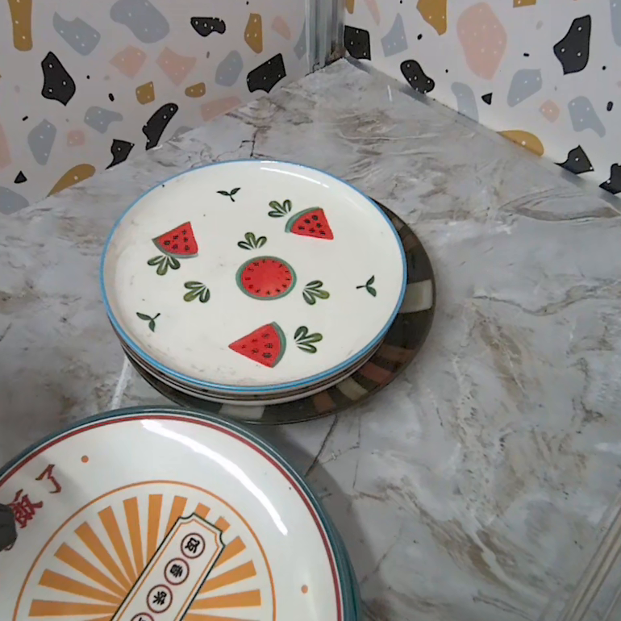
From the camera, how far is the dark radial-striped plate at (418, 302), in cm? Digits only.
36.5

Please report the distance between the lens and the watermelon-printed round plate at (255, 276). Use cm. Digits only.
37.5

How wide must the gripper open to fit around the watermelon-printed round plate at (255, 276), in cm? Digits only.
20.3

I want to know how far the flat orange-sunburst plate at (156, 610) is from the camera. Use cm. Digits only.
26.6

